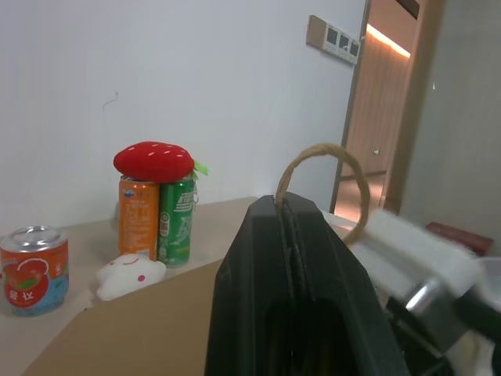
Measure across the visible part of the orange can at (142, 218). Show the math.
True span: about 5.4 cm
Endpoints: (119, 218), (157, 218)
Span in pixels = 157 - 119 = 38 px
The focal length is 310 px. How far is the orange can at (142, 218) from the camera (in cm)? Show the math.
Distance from the camera = focal length * true span / span in pixels = 310 * 5.4 / 38 = 44.1 cm
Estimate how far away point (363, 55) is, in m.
1.29
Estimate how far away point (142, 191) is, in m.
0.45
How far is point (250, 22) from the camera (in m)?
0.81
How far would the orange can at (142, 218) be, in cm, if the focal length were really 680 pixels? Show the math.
Distance from the camera = focal length * true span / span in pixels = 680 * 5.4 / 38 = 96.6 cm
